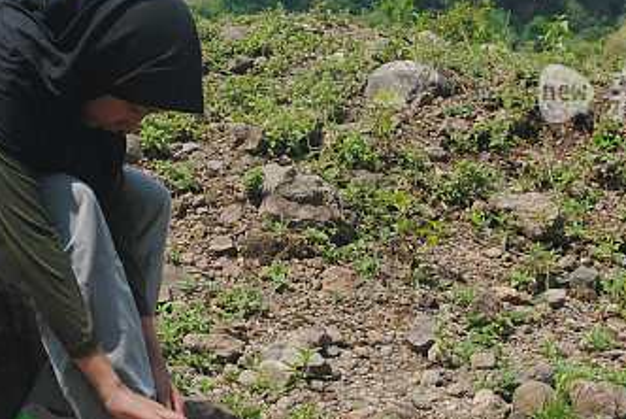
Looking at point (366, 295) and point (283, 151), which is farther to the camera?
point (283, 151)

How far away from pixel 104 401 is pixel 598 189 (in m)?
3.54

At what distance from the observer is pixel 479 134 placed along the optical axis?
5.69 m

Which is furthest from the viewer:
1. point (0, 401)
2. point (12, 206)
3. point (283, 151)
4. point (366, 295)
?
point (283, 151)

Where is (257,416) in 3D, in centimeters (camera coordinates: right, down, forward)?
(-19, 67, 342)

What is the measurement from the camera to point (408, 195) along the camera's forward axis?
17.0ft

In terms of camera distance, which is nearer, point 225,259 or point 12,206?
point 12,206

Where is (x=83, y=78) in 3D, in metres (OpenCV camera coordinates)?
(-0.59, -0.33, 2.54)

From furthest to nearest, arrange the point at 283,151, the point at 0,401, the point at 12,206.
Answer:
1. the point at 283,151
2. the point at 0,401
3. the point at 12,206

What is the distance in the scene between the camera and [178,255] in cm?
460

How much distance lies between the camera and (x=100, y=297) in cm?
259

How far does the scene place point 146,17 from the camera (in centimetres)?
250

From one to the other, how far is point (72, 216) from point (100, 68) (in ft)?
1.26

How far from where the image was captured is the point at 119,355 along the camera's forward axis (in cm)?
260

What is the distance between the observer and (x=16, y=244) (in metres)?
2.46

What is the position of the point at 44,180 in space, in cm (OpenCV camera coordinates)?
(-71, -7, 262)

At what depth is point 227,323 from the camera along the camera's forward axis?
4.13m

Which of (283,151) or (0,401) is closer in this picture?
(0,401)

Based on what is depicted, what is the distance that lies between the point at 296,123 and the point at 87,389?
115 inches

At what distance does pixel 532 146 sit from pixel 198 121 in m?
1.84

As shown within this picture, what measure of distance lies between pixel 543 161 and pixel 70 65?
3554 millimetres

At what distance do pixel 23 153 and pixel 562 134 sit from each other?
3906mm

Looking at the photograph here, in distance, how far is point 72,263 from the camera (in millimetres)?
2557
